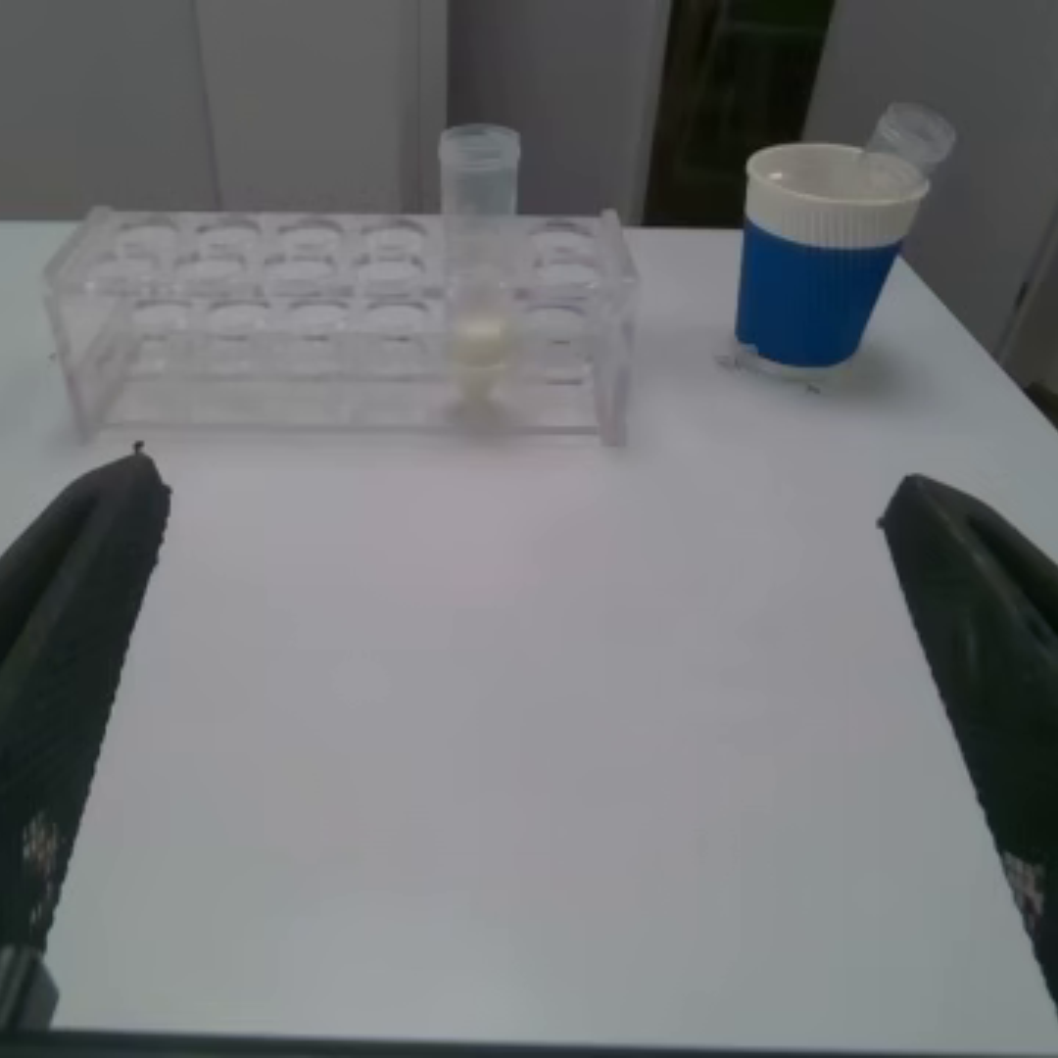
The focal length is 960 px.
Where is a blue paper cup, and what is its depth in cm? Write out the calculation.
Pixel: (827, 224)
Endpoints: (823, 371), (839, 145)
Span in pixels = √((839 - 823)² + (371 - 145)²) = 227 px
Real span ≈ 10.4 cm
Depth = focal length × real span / span in pixels = 960 × 10.4 / 227 = 44.0 cm
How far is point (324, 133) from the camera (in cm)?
114.0
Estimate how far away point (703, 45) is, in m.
2.612
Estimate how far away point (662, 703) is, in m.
0.302
